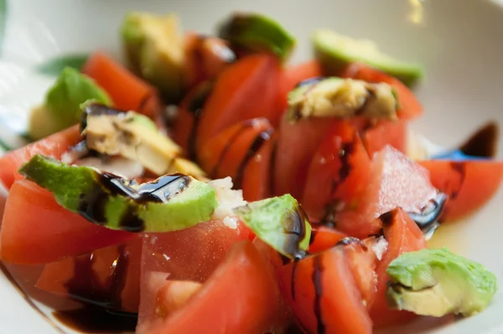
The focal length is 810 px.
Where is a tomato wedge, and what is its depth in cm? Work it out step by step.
Location: (396, 247)
Edge pixels: (384, 325), (402, 210)
Apparent size = √((402 - 384)² + (325 - 210)²) = 116 px
Physical size ≈ 3.1 cm
Distance = focal length · physical size / apparent size = 810 · 3.1 / 116 = 21.6 cm
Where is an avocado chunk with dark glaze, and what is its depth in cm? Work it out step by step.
Location: (125, 196)
Edge pixels: (19, 171), (212, 213)
Apparent size = √((212 - 19)² + (213 - 171)²) = 198 px
Physical size ≈ 4.9 cm
Distance = focal length · physical size / apparent size = 810 · 4.9 / 198 = 20.0 cm
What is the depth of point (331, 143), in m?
0.244
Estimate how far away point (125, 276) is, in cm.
21.7
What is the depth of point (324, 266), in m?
0.197
